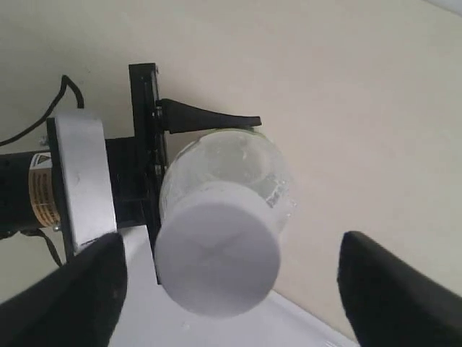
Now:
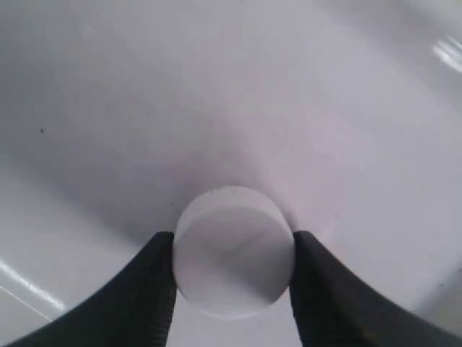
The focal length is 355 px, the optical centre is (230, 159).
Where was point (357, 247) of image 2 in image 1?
out of view
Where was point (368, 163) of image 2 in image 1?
out of view
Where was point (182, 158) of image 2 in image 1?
out of view
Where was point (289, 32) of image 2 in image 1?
[263, 321]
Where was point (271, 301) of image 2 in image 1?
on the gripper
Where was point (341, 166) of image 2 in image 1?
out of view
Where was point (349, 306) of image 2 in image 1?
on the gripper
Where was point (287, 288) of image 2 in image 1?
on the gripper
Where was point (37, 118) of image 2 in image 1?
out of view
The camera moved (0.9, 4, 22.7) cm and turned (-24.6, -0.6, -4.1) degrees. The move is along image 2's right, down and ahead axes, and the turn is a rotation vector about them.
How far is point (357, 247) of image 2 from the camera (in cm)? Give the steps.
Same point in image 1: out of view, so can't triangulate
Depth ≈ 12.7 cm
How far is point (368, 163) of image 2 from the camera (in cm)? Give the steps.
Same point in image 1: out of view, so can't triangulate
Depth ≈ 11.9 cm
